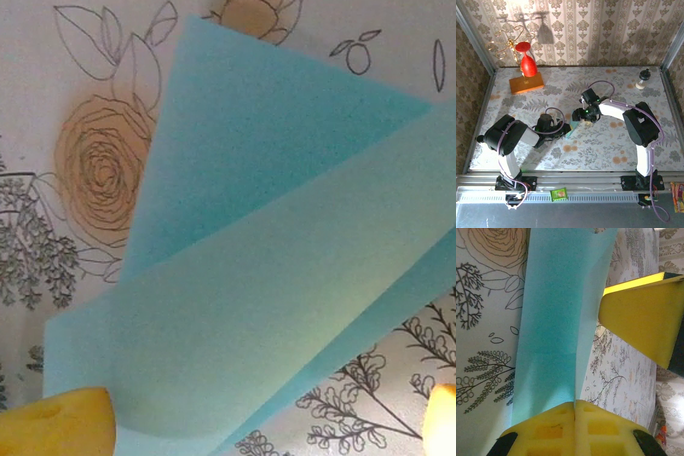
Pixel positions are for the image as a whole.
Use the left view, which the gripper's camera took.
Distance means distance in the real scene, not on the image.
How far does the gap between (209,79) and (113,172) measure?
0.128ft

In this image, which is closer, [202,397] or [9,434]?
[9,434]

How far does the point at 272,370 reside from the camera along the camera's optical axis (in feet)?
0.306

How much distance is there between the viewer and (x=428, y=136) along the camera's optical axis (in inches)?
2.85

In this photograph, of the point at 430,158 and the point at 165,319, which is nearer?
the point at 430,158

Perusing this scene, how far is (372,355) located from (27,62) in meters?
0.118

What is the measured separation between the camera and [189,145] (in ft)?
0.342

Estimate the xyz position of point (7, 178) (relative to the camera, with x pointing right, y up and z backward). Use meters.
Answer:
(-0.066, 0.015, -0.148)

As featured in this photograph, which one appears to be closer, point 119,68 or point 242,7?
point 242,7

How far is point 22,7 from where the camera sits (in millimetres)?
132

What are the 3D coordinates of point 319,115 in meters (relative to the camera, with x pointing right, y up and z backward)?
(0.017, 0.021, -0.088)

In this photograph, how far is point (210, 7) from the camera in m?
0.101

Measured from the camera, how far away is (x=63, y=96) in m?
0.129

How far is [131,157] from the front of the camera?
120 mm

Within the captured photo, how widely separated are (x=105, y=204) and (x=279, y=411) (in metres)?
0.068

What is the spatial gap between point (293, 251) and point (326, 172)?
0.016 m

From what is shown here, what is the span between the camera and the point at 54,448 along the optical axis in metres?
0.072
